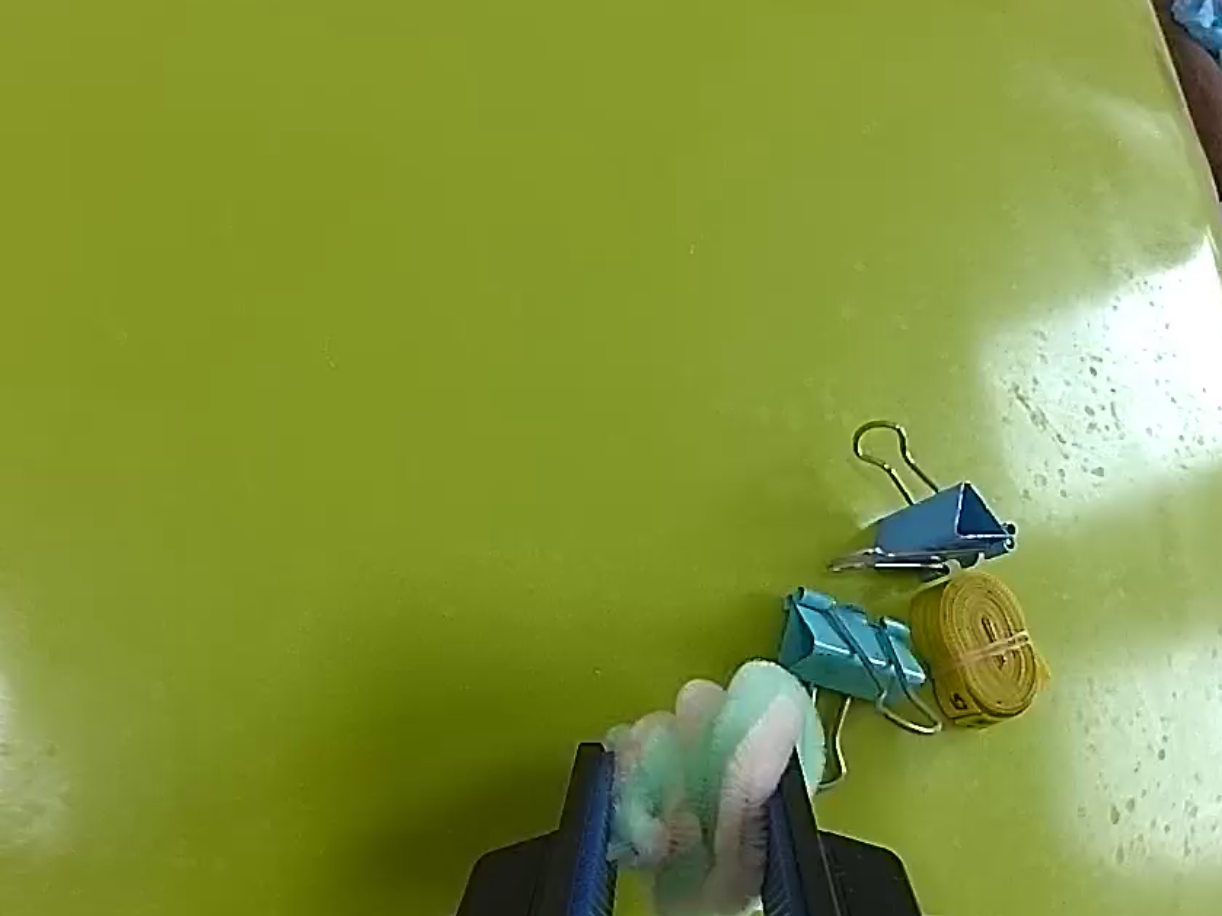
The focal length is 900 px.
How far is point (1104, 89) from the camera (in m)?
0.263
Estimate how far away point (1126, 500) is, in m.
0.211
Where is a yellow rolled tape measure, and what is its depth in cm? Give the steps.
Location: (983, 658)
Edges: (947, 578), (1003, 720)
Size in the image = sqrt((1003 - 947)**2 + (720 - 578)**2) = 153 px
Physical size ~ 2.9 cm
Depth = focal length * physical size / size in the image = 900 * 2.9 / 153 = 17.1 cm
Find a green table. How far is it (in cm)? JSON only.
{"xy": [386, 229], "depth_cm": 14.6}
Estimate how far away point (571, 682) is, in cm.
14.3
